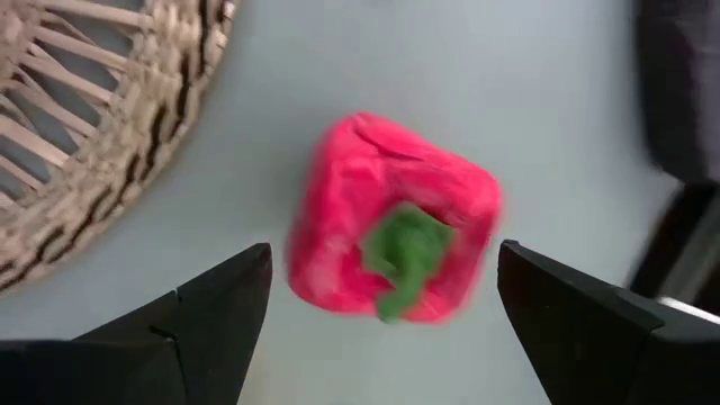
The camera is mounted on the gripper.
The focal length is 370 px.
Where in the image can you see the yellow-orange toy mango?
not in this picture
